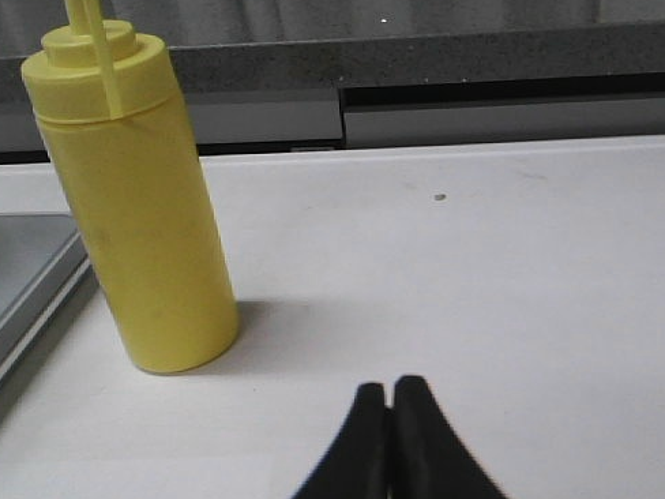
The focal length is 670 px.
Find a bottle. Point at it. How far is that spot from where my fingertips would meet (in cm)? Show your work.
Where the fingertips would meet: at (408, 431), depth ≈ 11.7 cm
Bottle: at (105, 96), depth ≈ 27.3 cm
Ahead = object depth − fingertip depth = 27.3 − 11.7 = 15.6 cm
Right of the fingertips ≈ -11.8 cm
Down from the fingertips ≈ -9.3 cm
Straight-line distance = √(ahead² + right² + down²) = √(15.6² + (-11.8)² + (-9.3)²) = 21.7 cm
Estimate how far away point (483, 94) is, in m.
0.574
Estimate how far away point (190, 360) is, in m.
0.355
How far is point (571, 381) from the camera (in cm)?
33.4
